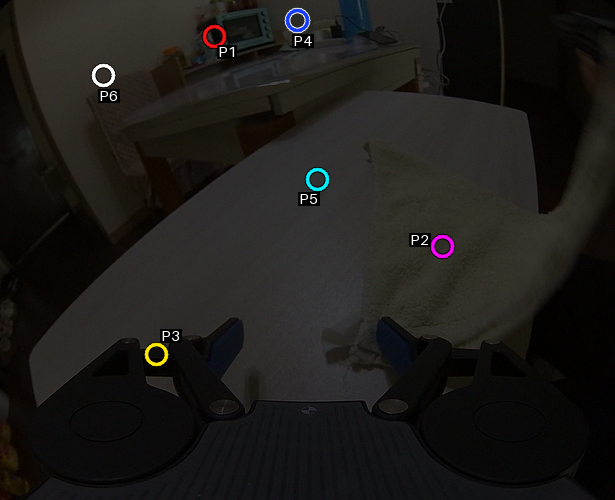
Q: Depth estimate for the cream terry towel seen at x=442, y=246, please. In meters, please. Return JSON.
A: {"answer_m": 0.201}
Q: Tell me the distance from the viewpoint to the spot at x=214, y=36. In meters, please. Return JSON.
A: {"answer_m": 1.381}
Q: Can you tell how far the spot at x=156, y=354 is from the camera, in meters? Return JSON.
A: {"answer_m": 0.084}
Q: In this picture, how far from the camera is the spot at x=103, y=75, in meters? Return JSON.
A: {"answer_m": 1.097}
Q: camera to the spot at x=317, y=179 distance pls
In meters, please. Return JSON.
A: {"answer_m": 0.318}
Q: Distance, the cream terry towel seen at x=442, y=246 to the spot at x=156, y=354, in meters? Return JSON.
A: {"answer_m": 0.197}
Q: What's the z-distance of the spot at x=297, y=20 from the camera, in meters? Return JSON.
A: {"answer_m": 1.451}
